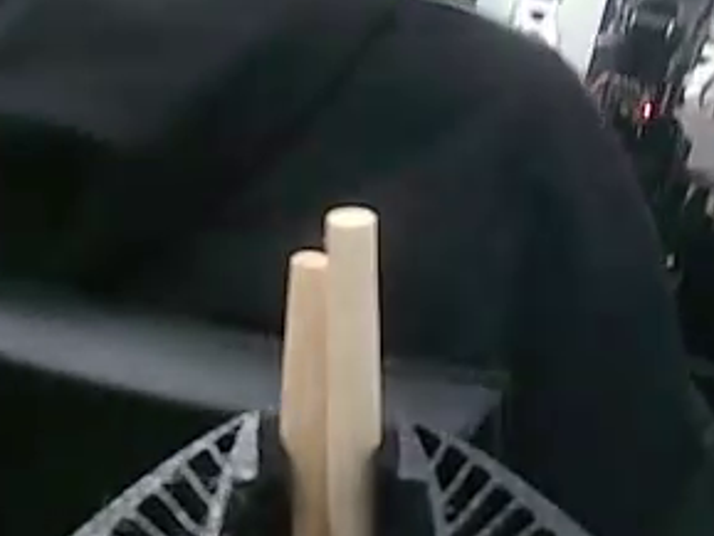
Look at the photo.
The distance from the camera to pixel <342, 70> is 38.5 cm.
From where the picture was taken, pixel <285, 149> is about 37.9 cm away.
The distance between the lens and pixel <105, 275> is 36.8 cm.
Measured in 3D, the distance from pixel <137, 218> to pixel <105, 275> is 2.2 cm.
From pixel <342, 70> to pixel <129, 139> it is 7.7 cm.
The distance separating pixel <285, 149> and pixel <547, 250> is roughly 10.2 cm.
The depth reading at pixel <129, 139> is 35.2 cm.
